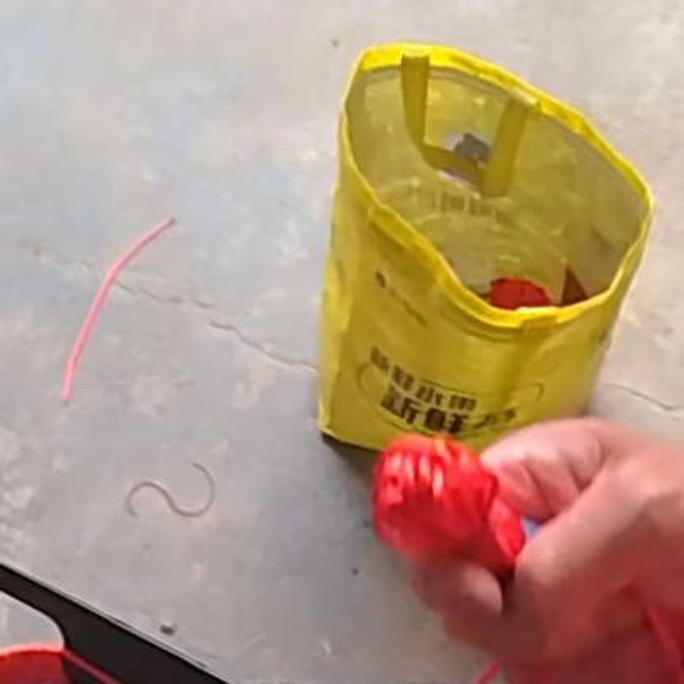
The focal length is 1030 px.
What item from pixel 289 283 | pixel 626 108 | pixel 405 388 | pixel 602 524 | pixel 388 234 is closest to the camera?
pixel 602 524

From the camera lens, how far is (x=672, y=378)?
3.027 ft

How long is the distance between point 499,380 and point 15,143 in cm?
67.6

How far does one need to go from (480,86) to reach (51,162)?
50.6cm

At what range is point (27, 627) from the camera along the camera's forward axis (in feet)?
2.65

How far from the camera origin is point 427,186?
0.93m

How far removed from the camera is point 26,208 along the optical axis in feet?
3.52

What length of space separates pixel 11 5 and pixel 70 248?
0.43 meters

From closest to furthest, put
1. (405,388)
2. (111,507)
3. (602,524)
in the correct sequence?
(602,524)
(405,388)
(111,507)

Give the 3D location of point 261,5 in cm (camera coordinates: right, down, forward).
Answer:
(-10.1, -42.1, 128.1)

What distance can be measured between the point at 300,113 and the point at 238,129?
0.07 m

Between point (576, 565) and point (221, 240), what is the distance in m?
0.80

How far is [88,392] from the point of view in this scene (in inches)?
37.06

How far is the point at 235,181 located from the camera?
108.3 centimetres

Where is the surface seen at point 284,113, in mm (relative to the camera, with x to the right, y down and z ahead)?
(-65, -258, 1160)

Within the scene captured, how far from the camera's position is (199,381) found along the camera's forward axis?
943 mm

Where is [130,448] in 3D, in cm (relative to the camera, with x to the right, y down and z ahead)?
(-18.6, 9.4, 91.0)

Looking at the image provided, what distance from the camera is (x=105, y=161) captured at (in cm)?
110.3

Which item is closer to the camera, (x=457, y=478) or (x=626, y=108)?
(x=457, y=478)

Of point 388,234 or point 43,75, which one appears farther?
point 43,75

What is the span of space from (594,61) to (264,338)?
1.689 feet

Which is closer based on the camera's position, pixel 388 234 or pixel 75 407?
pixel 388 234

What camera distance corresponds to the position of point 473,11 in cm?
123.5
